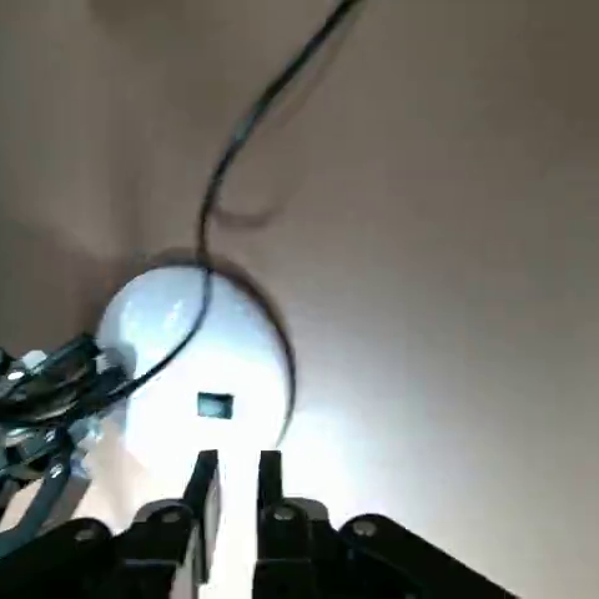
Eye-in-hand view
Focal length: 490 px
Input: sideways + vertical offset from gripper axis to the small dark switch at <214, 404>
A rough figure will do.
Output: 2 centimeters to the left, 2 centimeters down
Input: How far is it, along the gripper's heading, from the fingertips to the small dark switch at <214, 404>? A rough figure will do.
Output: ~13 centimeters
